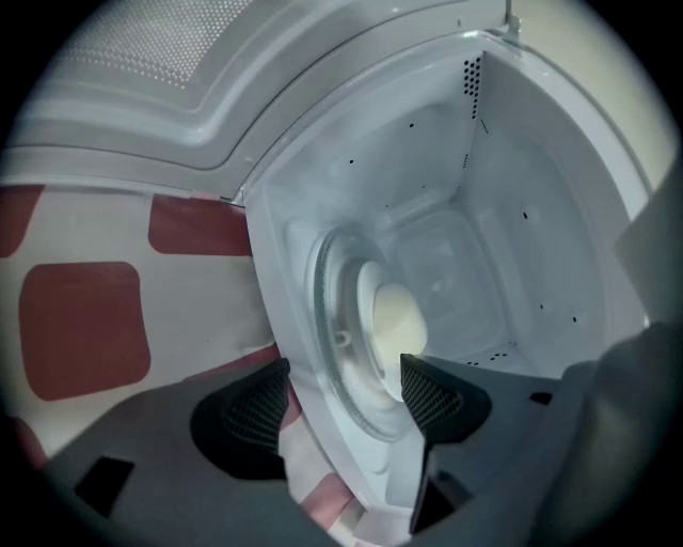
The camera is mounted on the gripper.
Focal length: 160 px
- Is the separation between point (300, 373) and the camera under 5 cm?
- No
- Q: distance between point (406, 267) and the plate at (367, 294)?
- 18.4 cm
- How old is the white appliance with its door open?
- The photo doesn't show how old the appliance is.
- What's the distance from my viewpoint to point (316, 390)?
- 8.6 cm
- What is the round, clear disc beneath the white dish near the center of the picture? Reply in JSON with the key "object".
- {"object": "glass turntable"}
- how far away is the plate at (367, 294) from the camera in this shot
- 15.0 cm
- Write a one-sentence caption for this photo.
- A two-fingered gripper faces an open white microwave with a dish inside, beside a red and white patterned surface.
